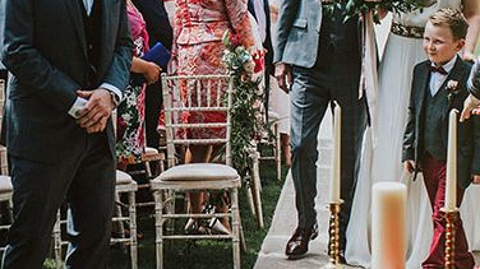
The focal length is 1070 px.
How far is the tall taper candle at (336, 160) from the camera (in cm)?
338.7
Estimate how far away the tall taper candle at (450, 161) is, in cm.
325.2
